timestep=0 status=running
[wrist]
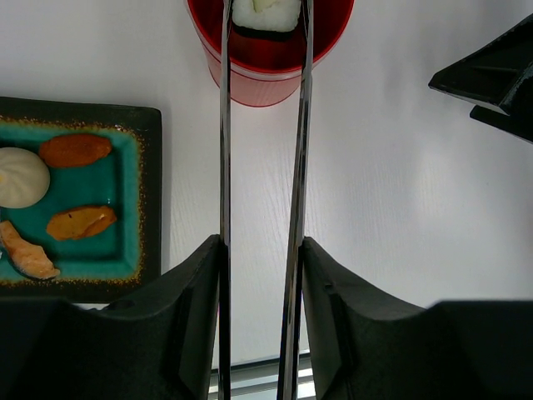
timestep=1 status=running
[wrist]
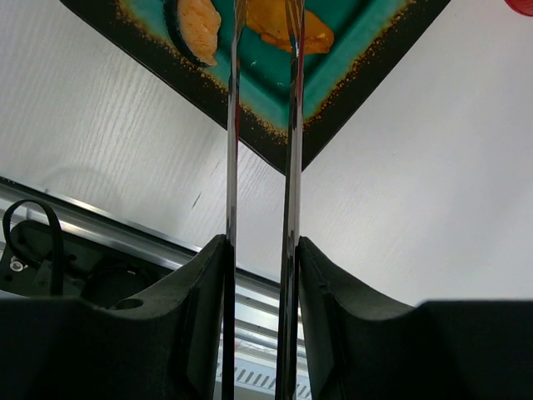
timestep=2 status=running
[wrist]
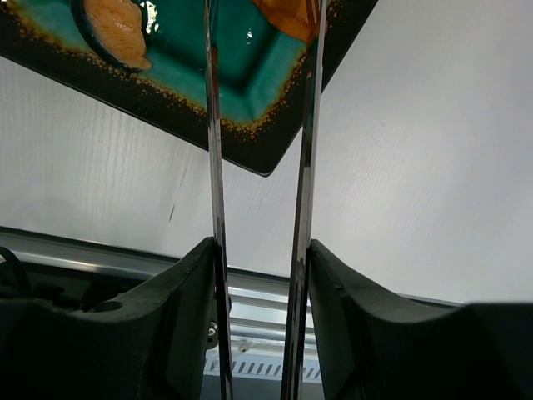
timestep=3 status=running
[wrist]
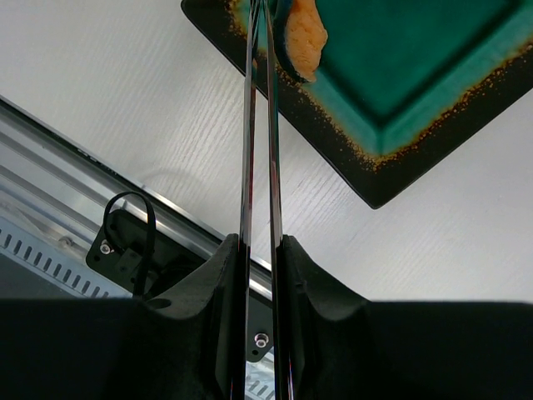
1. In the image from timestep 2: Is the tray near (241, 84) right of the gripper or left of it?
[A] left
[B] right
A
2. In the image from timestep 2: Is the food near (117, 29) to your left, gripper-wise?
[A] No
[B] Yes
B
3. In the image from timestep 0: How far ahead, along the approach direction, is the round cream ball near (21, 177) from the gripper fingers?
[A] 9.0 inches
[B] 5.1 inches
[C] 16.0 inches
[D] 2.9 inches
B
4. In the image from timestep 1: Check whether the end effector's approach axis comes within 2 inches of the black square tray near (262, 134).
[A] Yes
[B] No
A
